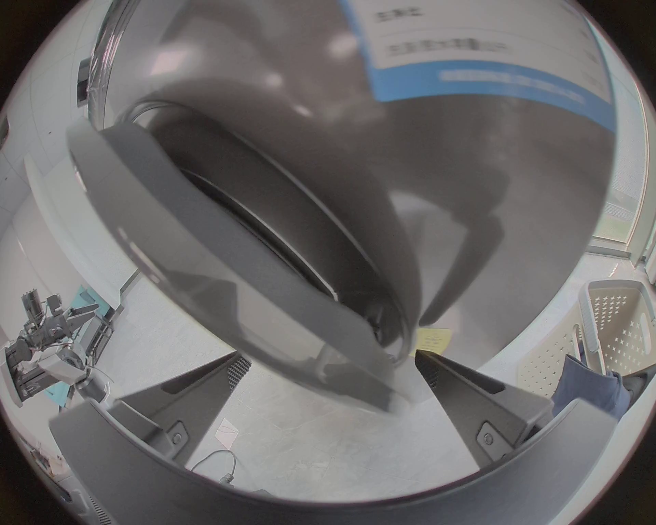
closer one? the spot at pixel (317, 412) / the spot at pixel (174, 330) the spot at pixel (317, 412)
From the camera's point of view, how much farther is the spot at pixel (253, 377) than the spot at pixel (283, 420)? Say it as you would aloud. fourteen centimetres
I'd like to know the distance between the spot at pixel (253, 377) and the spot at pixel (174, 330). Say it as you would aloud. eighty-three centimetres
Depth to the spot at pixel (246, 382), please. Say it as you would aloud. fifty-eight centimetres
